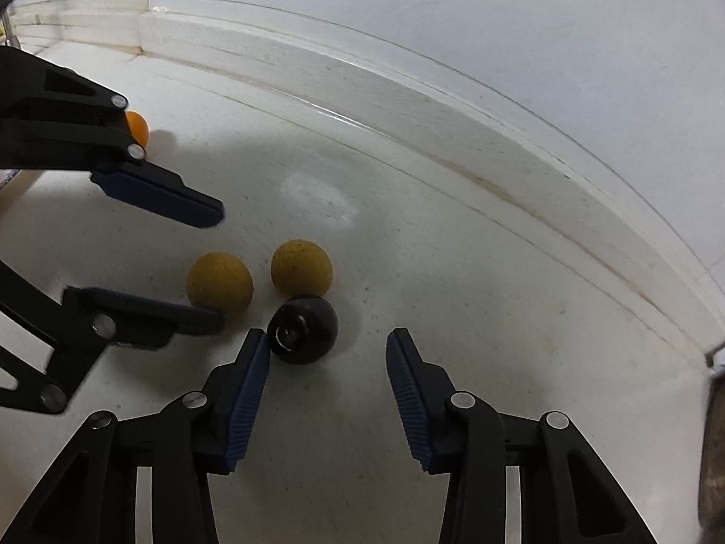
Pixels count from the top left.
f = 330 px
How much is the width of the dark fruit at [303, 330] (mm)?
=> The dark fruit at [303, 330] is approximately 25 mm in width.
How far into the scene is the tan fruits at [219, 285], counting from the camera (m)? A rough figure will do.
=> Relative to the camera, the tan fruits at [219, 285] sits at a depth of 0.12 m.
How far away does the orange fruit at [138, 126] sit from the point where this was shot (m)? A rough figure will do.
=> The range from the camera to the orange fruit at [138, 126] is 0.16 m.
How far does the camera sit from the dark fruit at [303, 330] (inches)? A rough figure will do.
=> Looking through the camera, the dark fruit at [303, 330] is about 4 in away.
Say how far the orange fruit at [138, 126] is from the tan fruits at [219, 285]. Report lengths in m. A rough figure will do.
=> The orange fruit at [138, 126] and the tan fruits at [219, 285] sit about 0.11 m from each other.
